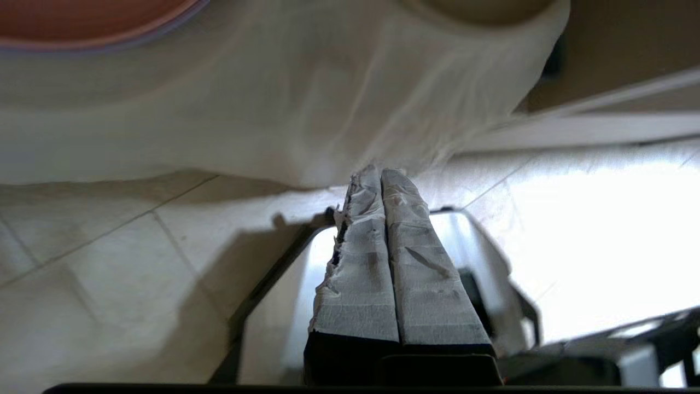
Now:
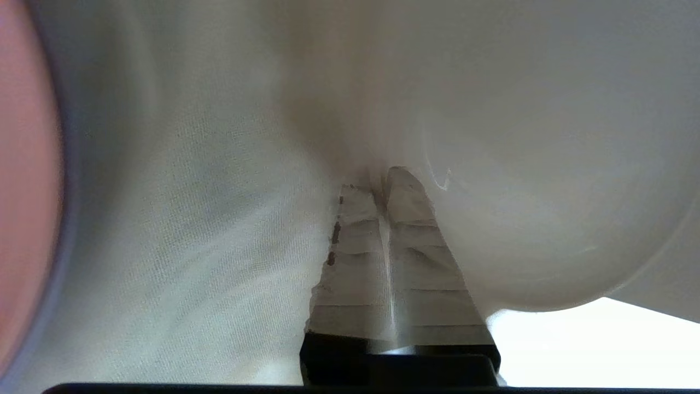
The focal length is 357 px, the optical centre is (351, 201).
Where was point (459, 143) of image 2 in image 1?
out of view
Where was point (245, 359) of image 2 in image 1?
[315, 73]
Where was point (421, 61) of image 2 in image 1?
out of view
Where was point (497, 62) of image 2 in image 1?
out of view
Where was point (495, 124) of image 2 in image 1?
out of view
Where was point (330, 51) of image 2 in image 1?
out of view
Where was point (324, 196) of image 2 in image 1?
out of view
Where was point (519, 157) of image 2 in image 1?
out of view
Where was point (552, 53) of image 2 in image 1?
out of view
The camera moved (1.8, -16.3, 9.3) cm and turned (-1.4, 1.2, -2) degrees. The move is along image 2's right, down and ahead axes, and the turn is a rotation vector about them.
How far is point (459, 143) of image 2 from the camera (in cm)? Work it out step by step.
In image 1: out of view, so can't triangulate
Depth by eye ≈ 16.2 cm
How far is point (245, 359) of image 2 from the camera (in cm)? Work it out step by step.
In image 1: (315, 73)
Lens distortion: small
Without the rotation = (315, 73) rotated by (1.4, -1.2, 2) degrees = (312, 61)
Parallax in y = 61 - 359 = -298 px
Pixels from centre = 61 - 201 = -140 px
Depth = (focal length · move down - pixels from centre · move ahead) / parallax = (357 · (-16.3) - (-140) · 9.3) / (-298) = (-5819.1 - (-1302)) / (-298) = -4517.1 / (-298) = 15.2 cm
